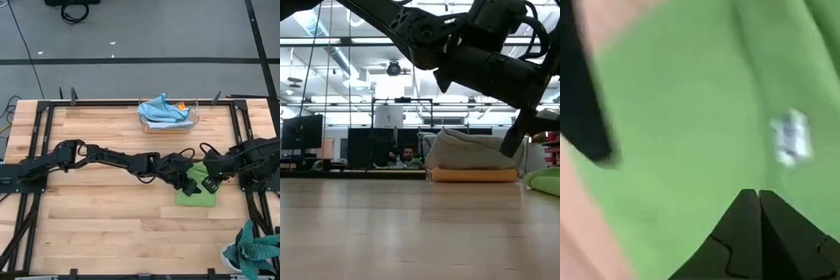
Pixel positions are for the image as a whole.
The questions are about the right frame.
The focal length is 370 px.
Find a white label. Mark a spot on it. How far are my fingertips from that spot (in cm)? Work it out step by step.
Where the fingertips would meet: pixel (763, 204), depth ≈ 10.9 cm
White label: pixel (790, 139), depth ≈ 19.0 cm
Forward = object depth - fingertip depth = 19.0 - 10.9 = 8.1 cm
Right of the fingertips ≈ 2.2 cm
Down from the fingertips ≈ -2.0 cm
Total distance = sqrt(forward^2 + right^2 + down^2) = sqrt(8.1^2 + 2.2^2 + (-2.0)^2) = 8.6 cm
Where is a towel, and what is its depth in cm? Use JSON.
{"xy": [709, 127], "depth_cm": 20.6}
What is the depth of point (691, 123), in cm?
20.8
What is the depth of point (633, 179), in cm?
22.1
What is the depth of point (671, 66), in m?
0.21
